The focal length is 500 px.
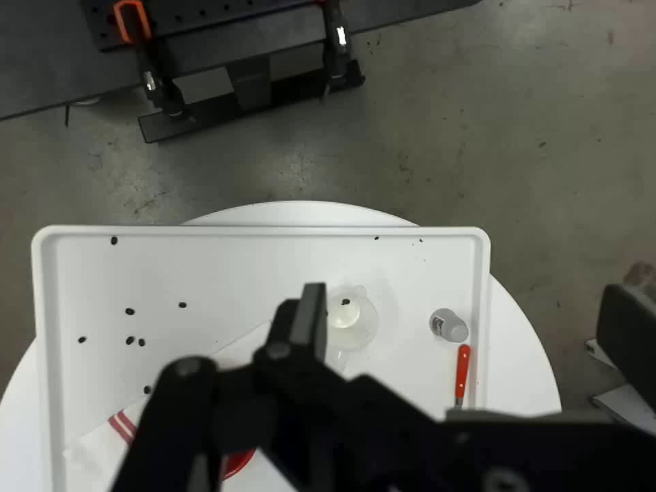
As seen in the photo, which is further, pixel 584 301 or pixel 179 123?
pixel 584 301

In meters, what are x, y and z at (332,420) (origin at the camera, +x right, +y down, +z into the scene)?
(0.001, 0.031, 0.090)

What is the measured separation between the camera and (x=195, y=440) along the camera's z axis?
0.090 m

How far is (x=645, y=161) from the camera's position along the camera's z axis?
1.675 metres

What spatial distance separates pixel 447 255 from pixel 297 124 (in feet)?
3.089

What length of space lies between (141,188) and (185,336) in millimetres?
939

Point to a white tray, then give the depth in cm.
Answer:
(256,230), 73.6 cm

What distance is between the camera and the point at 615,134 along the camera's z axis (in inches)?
65.18

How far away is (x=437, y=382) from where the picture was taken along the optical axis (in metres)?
0.788

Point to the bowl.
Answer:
(240, 463)

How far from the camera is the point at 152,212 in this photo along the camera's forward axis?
5.143 feet

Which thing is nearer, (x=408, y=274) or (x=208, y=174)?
(x=408, y=274)

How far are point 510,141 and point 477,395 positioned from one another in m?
1.094

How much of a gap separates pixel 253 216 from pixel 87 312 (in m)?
0.265

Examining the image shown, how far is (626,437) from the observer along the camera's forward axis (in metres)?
0.089

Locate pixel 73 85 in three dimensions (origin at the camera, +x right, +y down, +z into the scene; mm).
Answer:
(-273, -174, 562)

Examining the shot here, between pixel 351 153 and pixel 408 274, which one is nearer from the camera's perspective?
pixel 408 274

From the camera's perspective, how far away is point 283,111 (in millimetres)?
1570

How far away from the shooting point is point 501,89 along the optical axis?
1.610m
